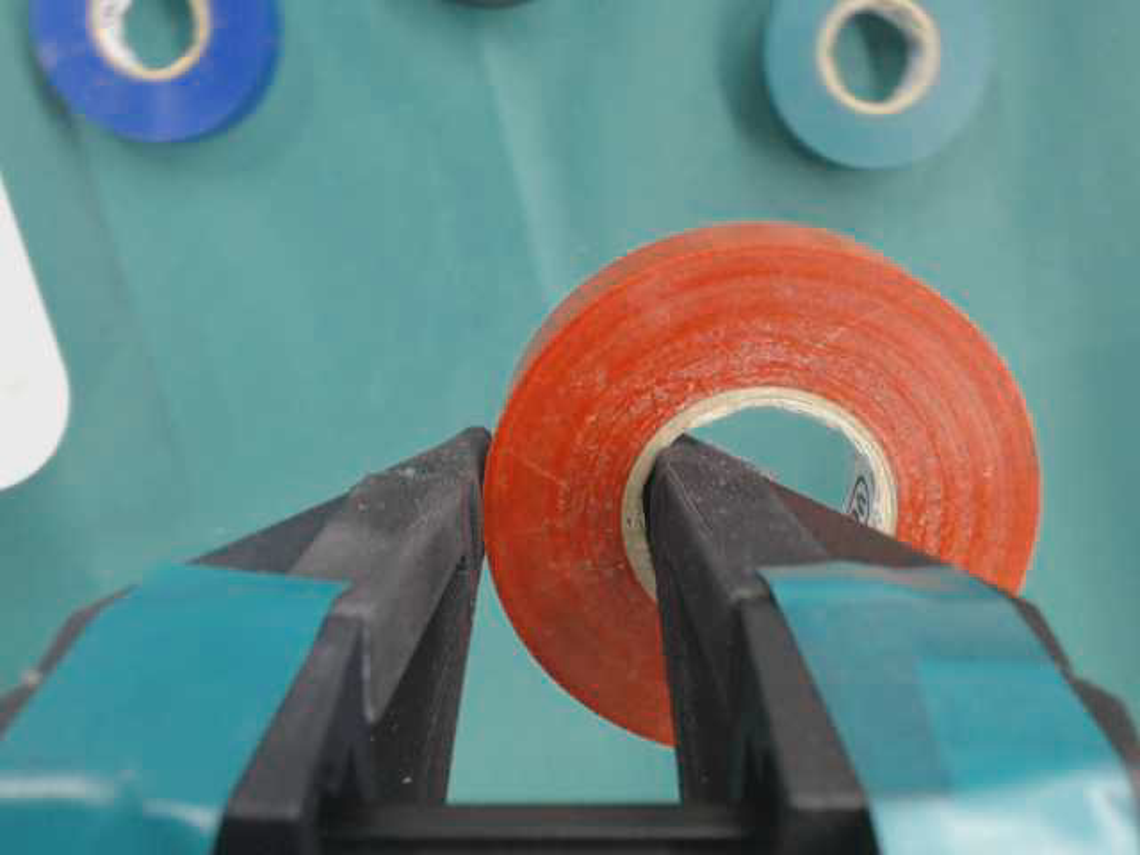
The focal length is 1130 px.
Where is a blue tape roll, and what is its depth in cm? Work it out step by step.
Location: (187, 98)
Endpoints: (47, 71), (269, 71)
Span in pixels = 269 - 47 = 222 px
True span ≈ 7.2 cm
Distance = focal length · true span / span in pixels = 1130 · 7.2 / 222 = 36.6 cm
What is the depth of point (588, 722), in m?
0.415
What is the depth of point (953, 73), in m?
0.366
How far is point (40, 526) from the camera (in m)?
0.407
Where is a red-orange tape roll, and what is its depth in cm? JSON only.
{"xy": [592, 423], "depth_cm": 14.1}
